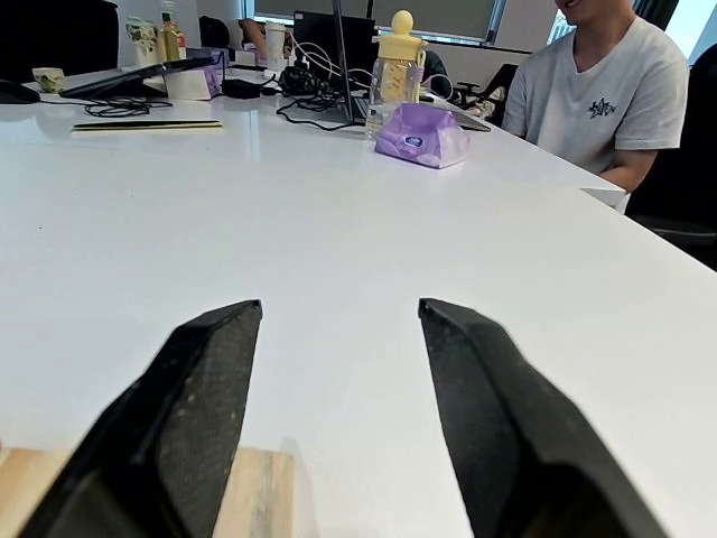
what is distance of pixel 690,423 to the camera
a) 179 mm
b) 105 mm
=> a) 179 mm
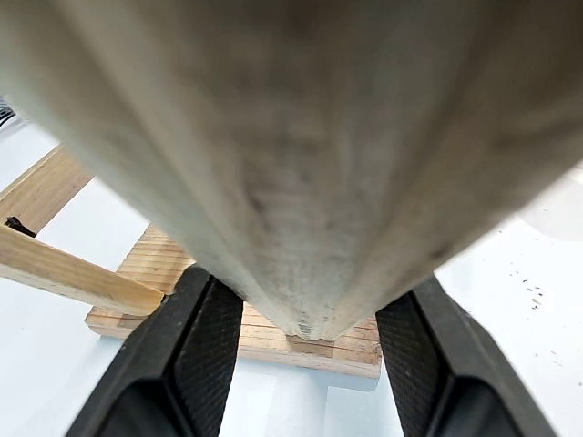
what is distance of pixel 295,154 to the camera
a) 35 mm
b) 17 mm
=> a) 35 mm
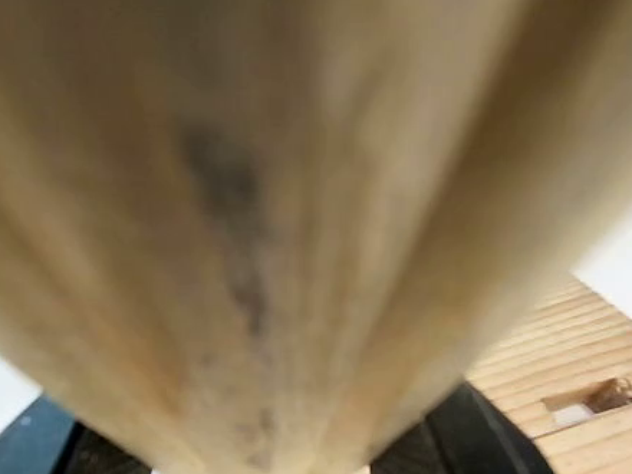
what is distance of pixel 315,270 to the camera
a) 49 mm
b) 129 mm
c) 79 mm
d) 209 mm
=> a) 49 mm
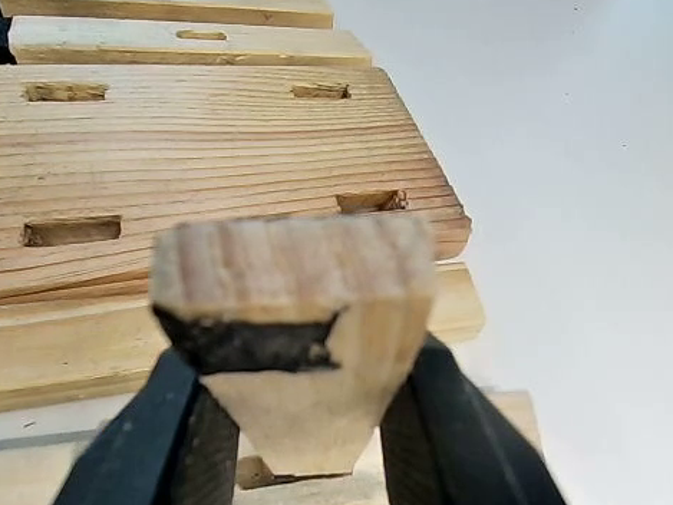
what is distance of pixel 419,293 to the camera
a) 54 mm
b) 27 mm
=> a) 54 mm
